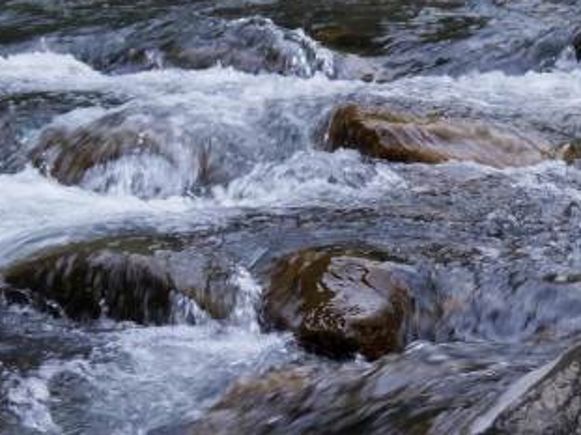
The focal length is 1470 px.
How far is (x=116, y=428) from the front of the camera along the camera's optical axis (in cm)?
473

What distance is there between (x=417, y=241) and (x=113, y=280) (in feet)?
4.11

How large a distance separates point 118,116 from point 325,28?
2.63 m

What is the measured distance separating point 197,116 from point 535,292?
2984mm

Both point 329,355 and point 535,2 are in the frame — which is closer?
point 329,355

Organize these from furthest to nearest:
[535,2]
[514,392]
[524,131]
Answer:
[535,2] → [524,131] → [514,392]

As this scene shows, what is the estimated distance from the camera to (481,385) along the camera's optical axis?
441cm

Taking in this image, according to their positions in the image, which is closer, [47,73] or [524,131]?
[524,131]

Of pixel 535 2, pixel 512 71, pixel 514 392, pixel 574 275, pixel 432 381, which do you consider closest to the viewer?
pixel 514 392

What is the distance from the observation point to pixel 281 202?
686 cm

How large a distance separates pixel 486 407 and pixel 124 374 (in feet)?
5.54

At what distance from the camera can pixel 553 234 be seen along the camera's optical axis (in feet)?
20.2

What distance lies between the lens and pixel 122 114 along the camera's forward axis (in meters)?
7.95

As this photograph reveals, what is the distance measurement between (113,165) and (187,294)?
1970 mm

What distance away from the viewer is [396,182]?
695 centimetres

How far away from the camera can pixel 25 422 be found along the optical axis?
4.74m

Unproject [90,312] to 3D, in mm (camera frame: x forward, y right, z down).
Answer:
(5706, -776, 370)

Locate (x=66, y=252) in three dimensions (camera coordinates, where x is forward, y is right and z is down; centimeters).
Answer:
(602, -92, 15)

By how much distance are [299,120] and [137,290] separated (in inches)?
94.1

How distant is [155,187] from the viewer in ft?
24.2

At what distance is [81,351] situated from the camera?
17.7ft

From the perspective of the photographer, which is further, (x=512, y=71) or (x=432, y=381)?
(x=512, y=71)

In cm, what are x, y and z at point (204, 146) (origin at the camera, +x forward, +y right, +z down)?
(762, -44, -37)
